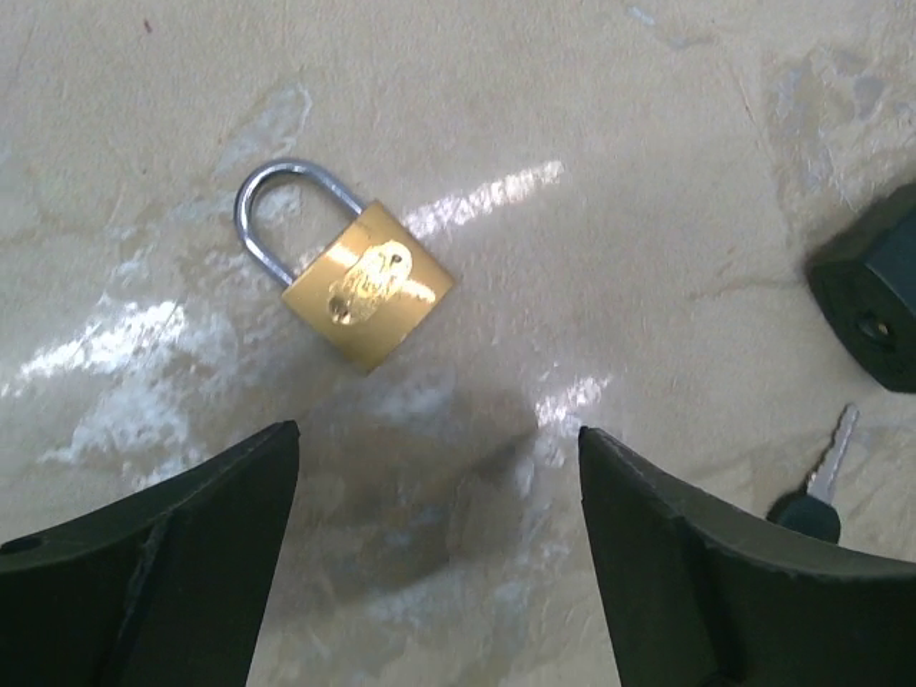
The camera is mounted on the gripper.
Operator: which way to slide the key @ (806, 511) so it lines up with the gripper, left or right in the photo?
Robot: left
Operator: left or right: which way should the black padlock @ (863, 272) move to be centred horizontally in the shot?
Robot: left
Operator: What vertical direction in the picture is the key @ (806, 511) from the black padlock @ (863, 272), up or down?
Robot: down
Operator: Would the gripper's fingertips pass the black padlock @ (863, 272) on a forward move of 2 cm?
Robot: no
